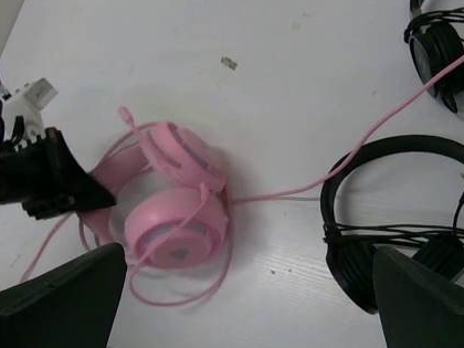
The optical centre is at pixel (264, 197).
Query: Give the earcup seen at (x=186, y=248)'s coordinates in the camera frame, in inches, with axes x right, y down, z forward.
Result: (-3.1, 2.0, 17.3)
